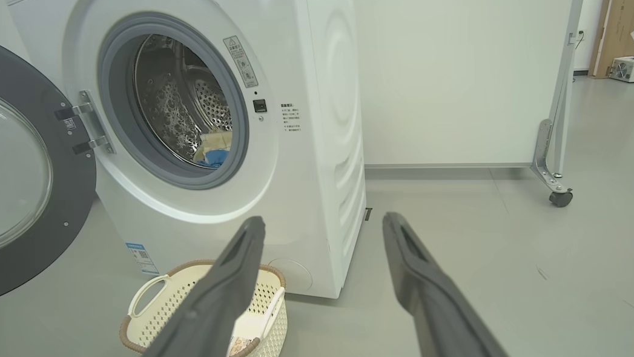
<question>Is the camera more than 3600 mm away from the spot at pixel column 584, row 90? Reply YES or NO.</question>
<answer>NO</answer>
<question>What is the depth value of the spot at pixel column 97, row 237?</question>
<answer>approx. 1122 mm</answer>
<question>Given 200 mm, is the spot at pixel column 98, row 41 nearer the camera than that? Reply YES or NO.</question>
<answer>NO</answer>
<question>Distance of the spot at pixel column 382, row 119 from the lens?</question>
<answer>approx. 1092 mm</answer>
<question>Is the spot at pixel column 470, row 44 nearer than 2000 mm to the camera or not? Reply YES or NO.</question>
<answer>YES</answer>
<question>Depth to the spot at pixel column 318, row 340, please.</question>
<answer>approx. 604 mm</answer>
